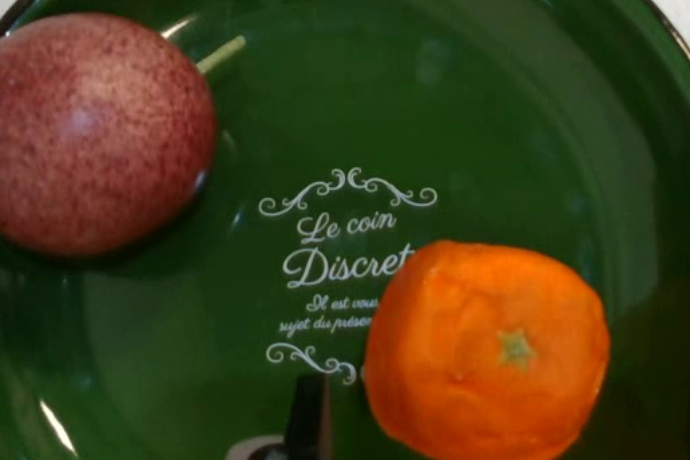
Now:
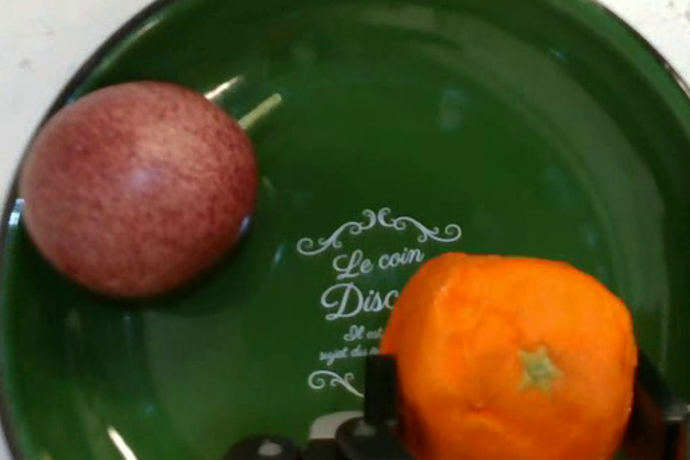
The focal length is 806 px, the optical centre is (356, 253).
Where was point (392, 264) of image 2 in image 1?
[361, 229]
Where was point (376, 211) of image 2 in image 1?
[346, 171]
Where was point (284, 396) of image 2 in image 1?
[238, 370]
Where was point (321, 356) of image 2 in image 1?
[281, 327]
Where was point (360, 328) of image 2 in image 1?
[324, 297]
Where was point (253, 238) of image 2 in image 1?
[209, 195]
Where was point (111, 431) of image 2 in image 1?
[41, 403]
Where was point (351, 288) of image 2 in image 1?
[315, 253]
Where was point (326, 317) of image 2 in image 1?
[288, 285]
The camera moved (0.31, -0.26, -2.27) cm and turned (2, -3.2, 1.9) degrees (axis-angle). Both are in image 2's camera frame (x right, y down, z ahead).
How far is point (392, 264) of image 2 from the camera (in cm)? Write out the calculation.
Match in image 1: (361, 229)
Lens distortion: small
Without the rotation = (361, 229) rotated by (-2, 3.2, -1.9) degrees = (406, 256)
Shift in x = 406 - 392 = 14 px
Pixels from centre = 406 - 356 = 50 px
Depth = (focal length · move right - pixels from centre · move ahead) / shift = (806 · 0.31 - 50 · (-2.27)) / 14 = (249.86 - (-113.5)) / 14 = 363.36 / 14 = 26.0 cm
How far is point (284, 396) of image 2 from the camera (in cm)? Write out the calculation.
Match in image 1: (238, 370)
Lens distortion: small
Without the rotation = (238, 370) rotated by (-2, 3.2, -1.9) degrees = (288, 401)
Shift in y = 401 - 396 = 5 px, too small to triangulate
Depth by eye ≈ 26.3 cm
